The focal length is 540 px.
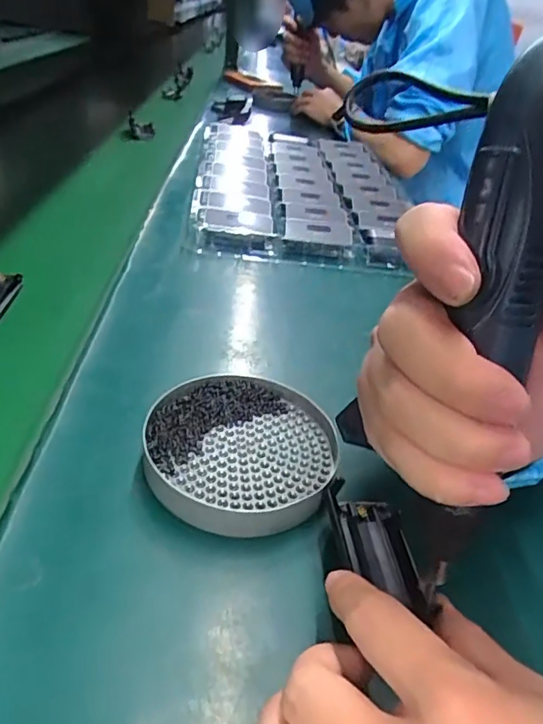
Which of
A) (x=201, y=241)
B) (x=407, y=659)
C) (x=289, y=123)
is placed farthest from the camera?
(x=289, y=123)

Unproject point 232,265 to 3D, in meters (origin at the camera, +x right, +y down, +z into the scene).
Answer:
(-0.041, -0.101, 0.566)

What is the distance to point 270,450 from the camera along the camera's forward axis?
32.8 centimetres

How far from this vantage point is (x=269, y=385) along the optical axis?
1.199ft

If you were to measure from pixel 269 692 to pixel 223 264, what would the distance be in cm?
41.9

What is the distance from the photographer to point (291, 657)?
0.772 feet

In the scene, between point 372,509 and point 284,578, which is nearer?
point 284,578

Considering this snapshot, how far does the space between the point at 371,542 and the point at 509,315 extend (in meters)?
0.155

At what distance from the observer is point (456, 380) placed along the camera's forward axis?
0.182m

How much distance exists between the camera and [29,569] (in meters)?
0.247

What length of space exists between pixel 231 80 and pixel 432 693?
4.968 feet

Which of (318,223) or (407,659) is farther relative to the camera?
(318,223)

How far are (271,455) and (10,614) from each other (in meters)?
0.154

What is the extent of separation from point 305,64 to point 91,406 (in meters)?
1.107

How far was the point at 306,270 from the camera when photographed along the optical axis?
576 millimetres

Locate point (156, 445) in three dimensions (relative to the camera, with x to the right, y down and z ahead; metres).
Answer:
(-0.066, 0.048, 0.312)

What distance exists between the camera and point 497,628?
29.5 centimetres

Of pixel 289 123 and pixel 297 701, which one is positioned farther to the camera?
pixel 289 123

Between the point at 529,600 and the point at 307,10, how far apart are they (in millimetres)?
1089

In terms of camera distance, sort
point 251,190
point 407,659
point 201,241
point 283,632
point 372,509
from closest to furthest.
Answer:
1. point 407,659
2. point 283,632
3. point 372,509
4. point 201,241
5. point 251,190

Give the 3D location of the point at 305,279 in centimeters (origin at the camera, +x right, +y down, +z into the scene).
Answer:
(3.5, -8.7, 56.8)

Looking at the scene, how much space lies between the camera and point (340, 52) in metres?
1.845

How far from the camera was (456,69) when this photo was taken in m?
0.888
